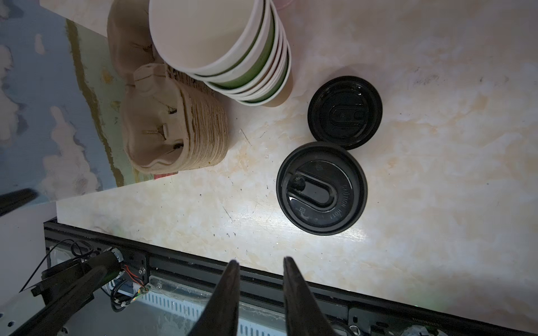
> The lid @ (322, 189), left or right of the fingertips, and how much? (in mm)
right 55
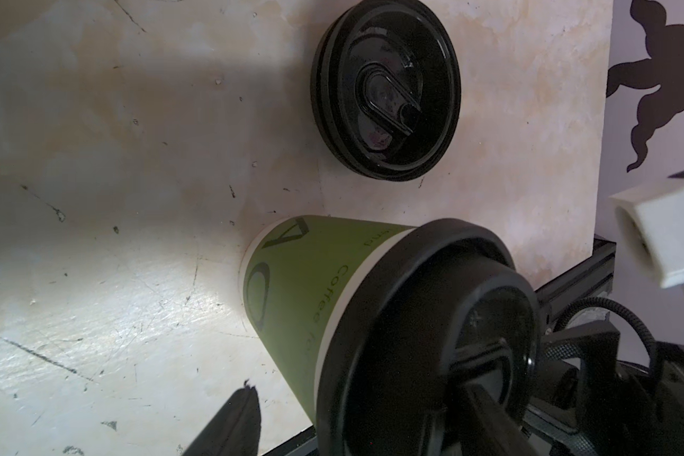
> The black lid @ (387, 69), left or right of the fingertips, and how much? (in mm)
right 19
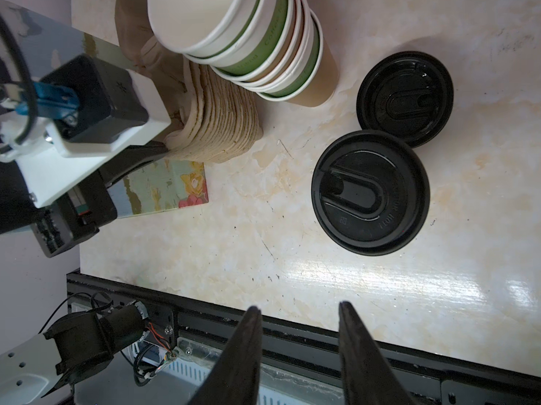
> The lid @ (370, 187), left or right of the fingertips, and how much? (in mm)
right 48
